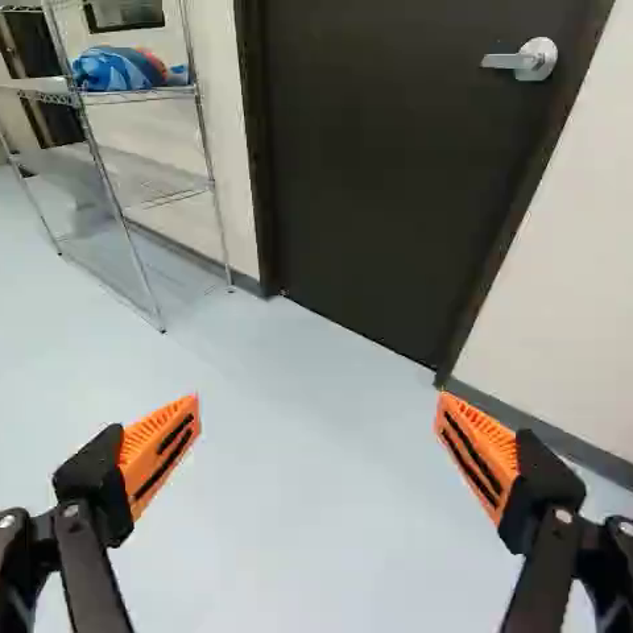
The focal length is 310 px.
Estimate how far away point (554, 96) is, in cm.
60.9
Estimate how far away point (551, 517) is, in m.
0.101
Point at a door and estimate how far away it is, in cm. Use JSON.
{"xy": [392, 173], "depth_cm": 95.3}
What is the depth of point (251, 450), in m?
0.984
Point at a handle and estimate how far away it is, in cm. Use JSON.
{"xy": [530, 60], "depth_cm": 61.1}
